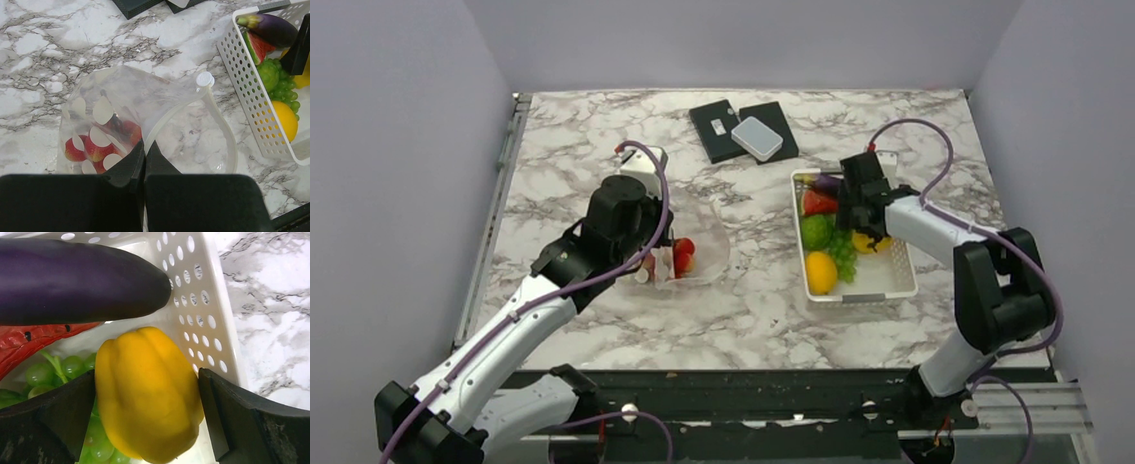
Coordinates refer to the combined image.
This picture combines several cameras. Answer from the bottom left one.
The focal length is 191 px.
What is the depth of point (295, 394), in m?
0.23
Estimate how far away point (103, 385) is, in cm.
12.5
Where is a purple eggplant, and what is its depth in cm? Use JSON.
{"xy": [72, 280], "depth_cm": 9.7}
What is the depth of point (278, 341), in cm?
20.7
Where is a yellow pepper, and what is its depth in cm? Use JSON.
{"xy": [145, 391], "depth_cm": 10.9}
